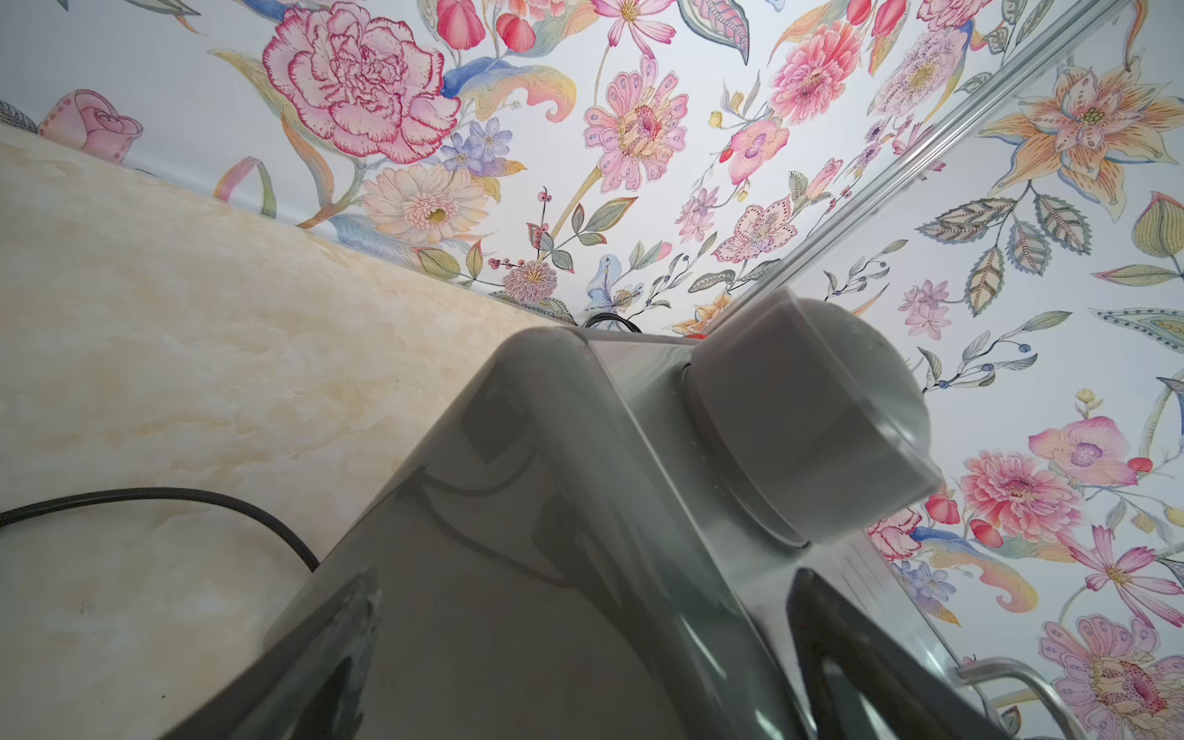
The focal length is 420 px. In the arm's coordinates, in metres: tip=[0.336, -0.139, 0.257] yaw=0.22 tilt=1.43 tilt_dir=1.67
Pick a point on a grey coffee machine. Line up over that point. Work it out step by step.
Grey coffee machine: at (557, 587)
Where the gripper would land: (587, 595)
Gap right in the image ≈ -0.007 m
Gap up in the image ≈ 0.002 m
Image right, in the arm's axes = (cos(yaw), sin(yaw)) = (cos(0.22), sin(0.22)) = (0.976, 0.218)
Image up, in the arm's axes = (-sin(yaw), cos(yaw)) = (-0.218, 0.976)
Move = gap right × image right + gap up × image up = -0.007 × (0.976, 0.218) + 0.002 × (-0.218, 0.976) = (-0.007, 0.000) m
New position = tip + move = (0.336, -0.139) + (-0.007, 0.000) = (0.329, -0.139) m
Distance to move = √((-0.007)² + 0.000²) = 0.007 m
Already lined up (within 0.02 m)? 0.007 < 0.02, so yes
